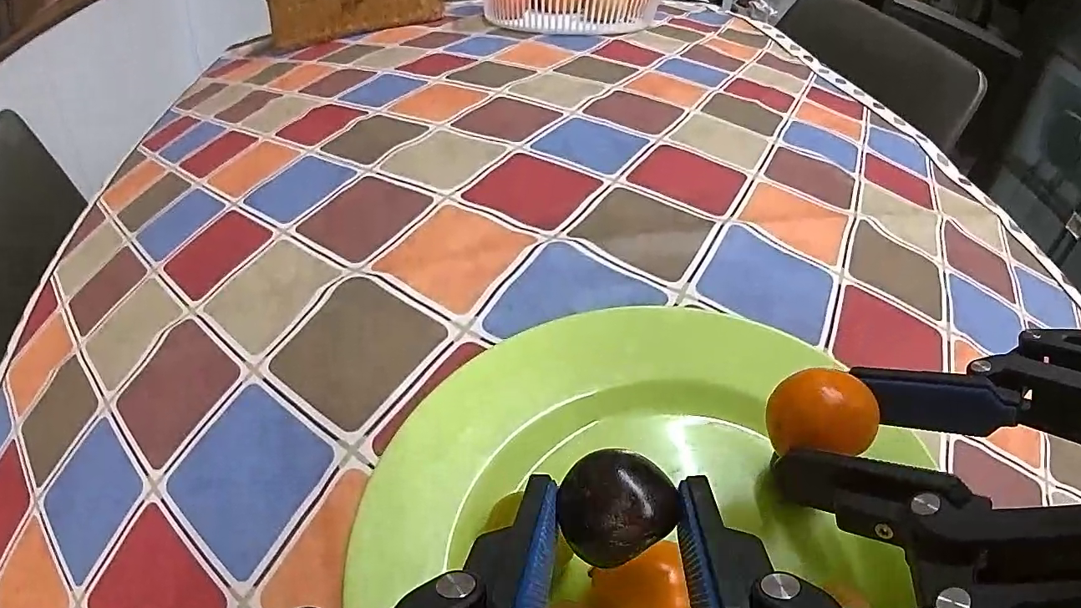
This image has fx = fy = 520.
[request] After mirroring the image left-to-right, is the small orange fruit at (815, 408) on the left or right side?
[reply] left
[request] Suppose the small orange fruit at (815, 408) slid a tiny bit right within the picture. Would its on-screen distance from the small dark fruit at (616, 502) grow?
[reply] yes
